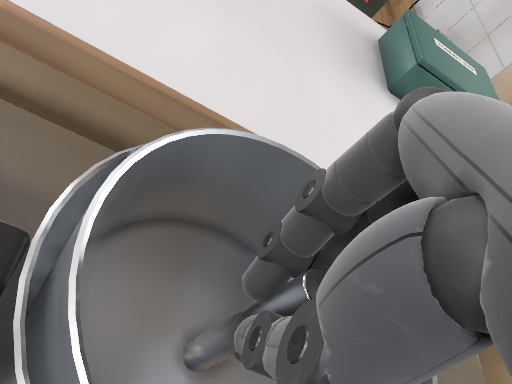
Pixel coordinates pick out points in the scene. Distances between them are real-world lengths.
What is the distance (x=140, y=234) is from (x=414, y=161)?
15.9 cm

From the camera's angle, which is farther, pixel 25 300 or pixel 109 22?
pixel 109 22

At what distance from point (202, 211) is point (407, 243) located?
6.87 inches

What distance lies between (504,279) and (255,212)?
0.607 feet

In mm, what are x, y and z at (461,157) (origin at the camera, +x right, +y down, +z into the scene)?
(39, -7, 92)

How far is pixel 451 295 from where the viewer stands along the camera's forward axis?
0.08 metres

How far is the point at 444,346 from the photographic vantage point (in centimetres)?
8.5

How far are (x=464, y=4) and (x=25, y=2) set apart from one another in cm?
135.8

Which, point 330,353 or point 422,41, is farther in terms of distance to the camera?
point 422,41

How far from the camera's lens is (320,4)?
0.78 meters

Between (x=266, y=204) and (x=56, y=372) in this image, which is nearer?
(x=56, y=372)

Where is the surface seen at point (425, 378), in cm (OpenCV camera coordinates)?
(3.4, 3.7, 9.5)

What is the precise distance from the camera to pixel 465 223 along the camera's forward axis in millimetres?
81

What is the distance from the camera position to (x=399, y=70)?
733 mm

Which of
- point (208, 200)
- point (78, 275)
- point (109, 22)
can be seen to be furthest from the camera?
point (109, 22)

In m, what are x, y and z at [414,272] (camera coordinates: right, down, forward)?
(0.027, 0.014, 0.084)

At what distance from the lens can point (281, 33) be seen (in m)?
0.64

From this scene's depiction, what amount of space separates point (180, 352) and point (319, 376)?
12.6 centimetres

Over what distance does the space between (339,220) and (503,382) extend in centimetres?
108.7

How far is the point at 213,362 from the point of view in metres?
0.20

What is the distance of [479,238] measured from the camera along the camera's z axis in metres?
0.08

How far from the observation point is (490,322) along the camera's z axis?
0.236 feet

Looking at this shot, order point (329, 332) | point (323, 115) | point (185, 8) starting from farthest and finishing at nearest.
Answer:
point (323, 115) > point (185, 8) > point (329, 332)
